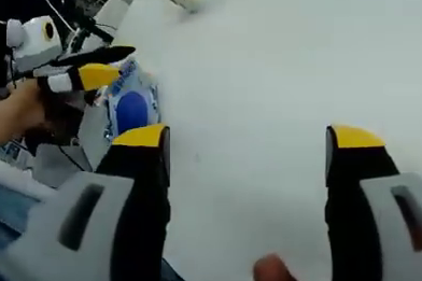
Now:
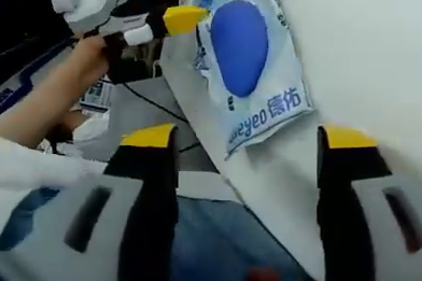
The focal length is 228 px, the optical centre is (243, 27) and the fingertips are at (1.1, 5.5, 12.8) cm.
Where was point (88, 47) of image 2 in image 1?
[25, 89]
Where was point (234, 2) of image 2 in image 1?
[132, 93]
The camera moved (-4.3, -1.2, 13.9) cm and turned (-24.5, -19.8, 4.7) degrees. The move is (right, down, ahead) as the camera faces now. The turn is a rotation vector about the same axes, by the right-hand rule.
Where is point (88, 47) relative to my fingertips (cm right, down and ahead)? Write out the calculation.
Match in image 1: (25, 89)
Lens distortion: too large to triangulate
Depth ≈ 24.9 cm
Right of the camera ≈ -20.4 cm
Down from the camera ≈ 2.8 cm
Offset = (right, down, depth) - fingertips = (-20.4, 2.8, 24.9) - (1.1, 5.5, 12.8) = (-21.5, -2.7, 12.1) cm
Between the fingers? no
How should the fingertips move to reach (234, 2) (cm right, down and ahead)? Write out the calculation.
Match in image 1: (132, 93)
Lens distortion: too large to triangulate
Depth ≈ 25.0 cm
Right of the camera = (x - centre x) * depth / focal length = (234 - 243) * 25.0 / 228 = -1.0 cm
Down from the camera = (y - centre y) * depth / focal length = (2 - 27) * 25.0 / 228 = -2.7 cm
Offset = (right, down, depth) - fingertips = (-1.0, -2.7, 25.0) - (1.1, 5.5, 12.8) = (-2.1, -8.2, 12.2) cm
Between the fingers? no
